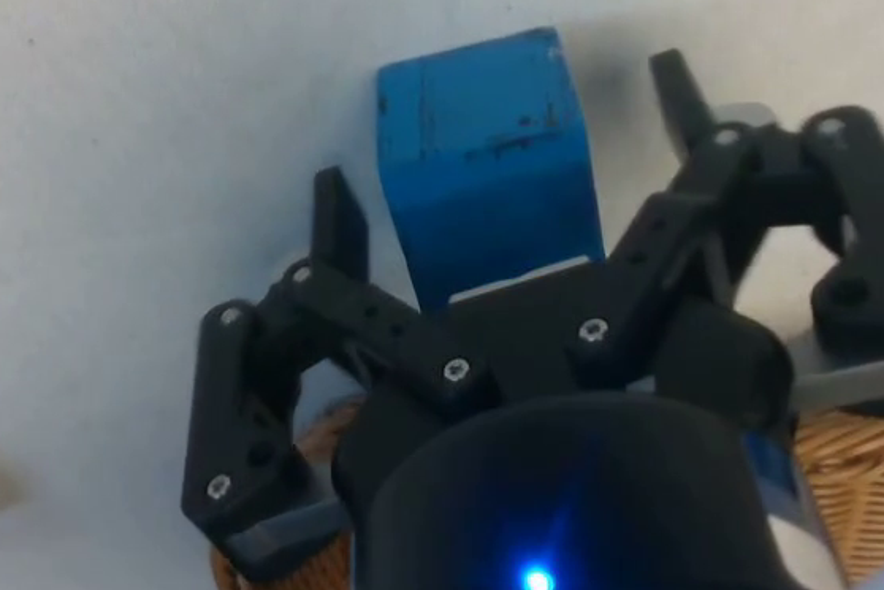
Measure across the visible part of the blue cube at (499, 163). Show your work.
Real span: about 4.7 cm
Edges: (383, 193), (588, 142)
Apparent span = sqrt((588 - 383)^2 + (193 - 142)^2) = 211 px
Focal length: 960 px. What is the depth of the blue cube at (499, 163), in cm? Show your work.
Depth = focal length * real span / apparent span = 960 * 4.7 / 211 = 21.4 cm
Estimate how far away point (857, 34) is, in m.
0.254
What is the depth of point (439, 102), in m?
0.236
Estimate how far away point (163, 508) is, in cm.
37.8
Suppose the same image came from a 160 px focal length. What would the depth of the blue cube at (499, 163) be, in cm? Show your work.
Depth = focal length * real span / apparent span = 160 * 4.7 / 211 = 3.6 cm
